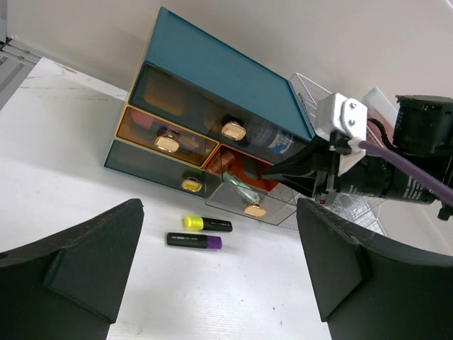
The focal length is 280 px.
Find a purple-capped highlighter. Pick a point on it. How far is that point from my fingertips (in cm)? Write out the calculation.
Where the fingertips would meet: pixel (217, 204), depth: about 14.9 cm
Purple-capped highlighter: pixel (175, 239), depth: about 48.1 cm
Forward = object depth - fingertip depth = 48.1 - 14.9 = 33.2 cm
Right of the fingertips: about -8.7 cm
Down from the fingertips: about 9.7 cm
Straight-line distance = sqrt(forward^2 + right^2 + down^2) = sqrt(33.2^2 + (-8.7)^2 + 9.7^2) = 35.7 cm
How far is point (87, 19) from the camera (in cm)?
59.6
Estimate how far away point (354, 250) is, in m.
0.080
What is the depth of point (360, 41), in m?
0.680
